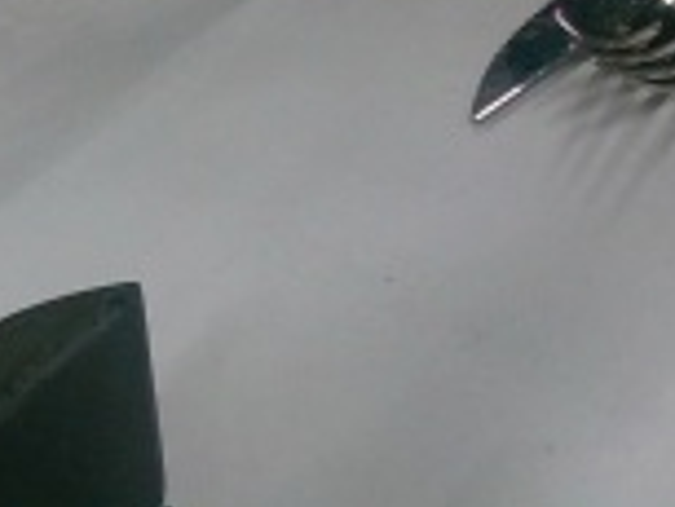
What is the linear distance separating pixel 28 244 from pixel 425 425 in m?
0.075

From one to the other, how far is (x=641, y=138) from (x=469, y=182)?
3.5 centimetres

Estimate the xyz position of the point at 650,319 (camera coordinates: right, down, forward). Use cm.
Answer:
(5.1, 1.1, 15.1)

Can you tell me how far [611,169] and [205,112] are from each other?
7.8 cm

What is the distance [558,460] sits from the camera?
0.454ft

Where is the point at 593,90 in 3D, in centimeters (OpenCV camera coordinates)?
(5.1, -3.3, 18.5)

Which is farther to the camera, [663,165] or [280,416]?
[663,165]

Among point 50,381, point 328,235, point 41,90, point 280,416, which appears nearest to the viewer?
point 50,381

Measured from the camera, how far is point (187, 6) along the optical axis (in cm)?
21.1

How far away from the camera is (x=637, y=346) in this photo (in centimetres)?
14.9

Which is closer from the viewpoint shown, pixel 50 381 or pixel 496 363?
pixel 50 381

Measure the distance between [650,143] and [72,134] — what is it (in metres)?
0.108

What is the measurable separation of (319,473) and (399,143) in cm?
6.7

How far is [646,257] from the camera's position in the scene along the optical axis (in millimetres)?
159

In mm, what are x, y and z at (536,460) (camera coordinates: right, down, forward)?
(29, 31, 139)

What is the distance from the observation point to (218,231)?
17.2cm

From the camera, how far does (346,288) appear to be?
0.530 feet

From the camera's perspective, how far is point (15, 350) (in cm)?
8.3

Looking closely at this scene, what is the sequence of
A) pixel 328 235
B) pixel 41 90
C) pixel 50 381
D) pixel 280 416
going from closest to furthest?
pixel 50 381
pixel 280 416
pixel 328 235
pixel 41 90

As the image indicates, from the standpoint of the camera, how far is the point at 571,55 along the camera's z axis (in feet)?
0.622

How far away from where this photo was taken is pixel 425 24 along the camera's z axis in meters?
0.201

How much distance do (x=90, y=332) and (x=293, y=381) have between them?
0.070 meters

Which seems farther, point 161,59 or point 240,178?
point 161,59
